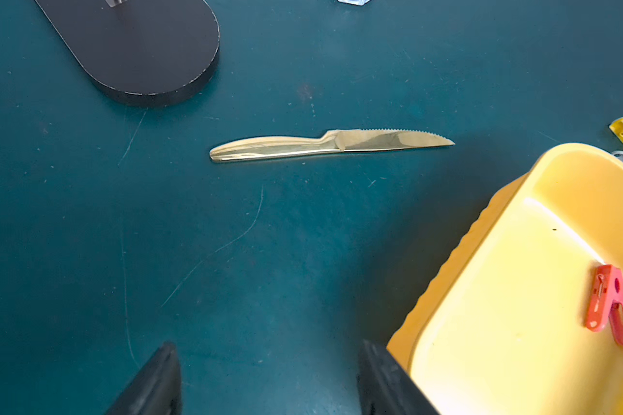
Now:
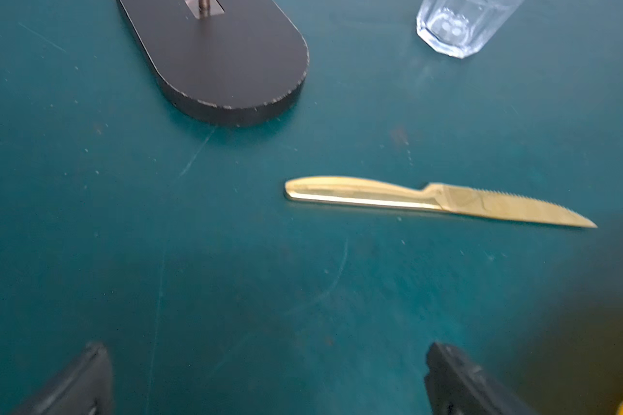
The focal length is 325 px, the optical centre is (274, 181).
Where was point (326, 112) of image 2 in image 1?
[241, 79]
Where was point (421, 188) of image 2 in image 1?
[321, 136]
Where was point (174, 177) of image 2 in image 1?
[118, 160]
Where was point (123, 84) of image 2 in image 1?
[57, 82]
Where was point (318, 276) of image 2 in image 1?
[242, 218]
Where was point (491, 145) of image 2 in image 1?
[380, 88]
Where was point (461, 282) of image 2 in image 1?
[349, 204]
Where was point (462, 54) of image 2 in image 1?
[362, 2]
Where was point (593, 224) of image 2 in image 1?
[452, 142]
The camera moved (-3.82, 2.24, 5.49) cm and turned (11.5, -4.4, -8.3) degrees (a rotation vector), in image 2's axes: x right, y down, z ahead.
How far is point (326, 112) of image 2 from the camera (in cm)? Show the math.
Same point in image 1: (241, 79)
Lens distortion: small, but non-square pixels can throw off triangulation
Estimated depth ≈ 24.9 cm
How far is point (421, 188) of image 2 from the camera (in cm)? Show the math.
Same point in image 1: (321, 136)
Lens distortion: small
Corrected for the turn = (321, 136) rotated by (-11.5, 4.4, 8.3) degrees = (348, 210)
Shift in x = 348 - 421 = -73 px
Pixels from centre = 348 - 274 = 74 px
Depth = (focal length × move right - pixels from centre × move ahead) / shift = (325 × (-3.82) - 74 × 5.49) / (-73) = (-1241.5 - 406.26) / (-73) = -1647.76 / (-73) = 22.6 cm
